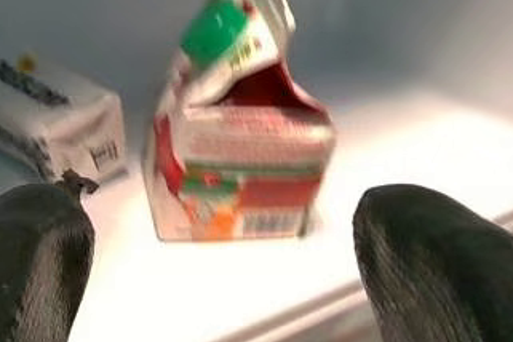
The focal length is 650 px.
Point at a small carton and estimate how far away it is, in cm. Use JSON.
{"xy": [242, 143], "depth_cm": 25.9}
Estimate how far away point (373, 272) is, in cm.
9.7
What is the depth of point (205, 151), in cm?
26.0
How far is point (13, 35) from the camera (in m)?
0.349
